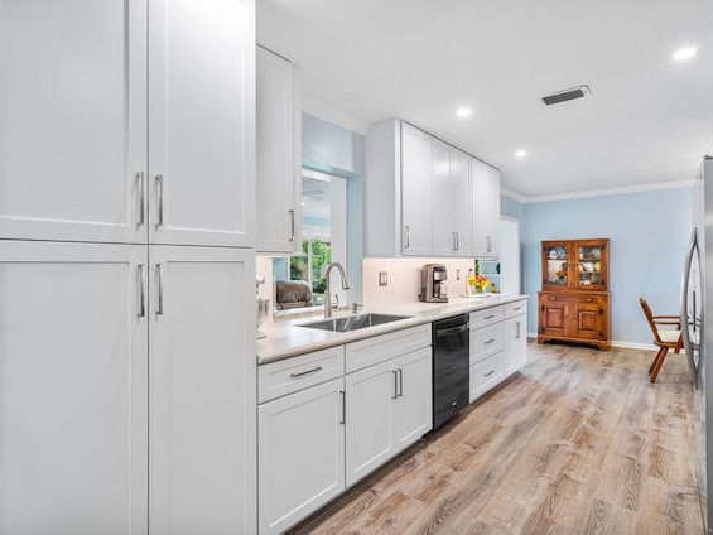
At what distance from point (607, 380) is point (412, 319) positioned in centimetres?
295

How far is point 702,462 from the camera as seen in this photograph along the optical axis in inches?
92.2

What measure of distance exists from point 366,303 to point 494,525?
1835 millimetres

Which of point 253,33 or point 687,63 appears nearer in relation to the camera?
point 253,33

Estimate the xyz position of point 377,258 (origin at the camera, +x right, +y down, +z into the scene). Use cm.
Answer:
(19, -8, 337)

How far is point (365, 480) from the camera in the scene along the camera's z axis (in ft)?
7.68

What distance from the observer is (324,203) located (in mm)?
3285

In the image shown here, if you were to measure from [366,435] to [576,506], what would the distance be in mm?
1171

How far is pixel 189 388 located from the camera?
1.46 meters

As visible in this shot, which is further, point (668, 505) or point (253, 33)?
point (668, 505)

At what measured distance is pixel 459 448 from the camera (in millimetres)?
2719

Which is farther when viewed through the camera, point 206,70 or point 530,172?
point 530,172

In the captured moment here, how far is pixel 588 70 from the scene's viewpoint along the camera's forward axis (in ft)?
7.66

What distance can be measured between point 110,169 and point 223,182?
0.39 metres

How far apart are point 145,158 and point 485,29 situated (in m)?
1.71

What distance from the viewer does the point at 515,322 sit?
14.1 ft

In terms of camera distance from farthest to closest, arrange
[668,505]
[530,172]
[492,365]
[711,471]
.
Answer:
[530,172] > [492,365] > [668,505] > [711,471]

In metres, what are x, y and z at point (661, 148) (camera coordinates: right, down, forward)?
(3.08, -1.20, 3.84)

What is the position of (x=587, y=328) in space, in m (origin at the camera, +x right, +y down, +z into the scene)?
(3.40, 0.90, 5.66)

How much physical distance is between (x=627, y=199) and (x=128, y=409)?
21.9ft

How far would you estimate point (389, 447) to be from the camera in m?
2.41

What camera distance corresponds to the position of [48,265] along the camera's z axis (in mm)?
1173

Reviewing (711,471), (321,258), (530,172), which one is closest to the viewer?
(711,471)
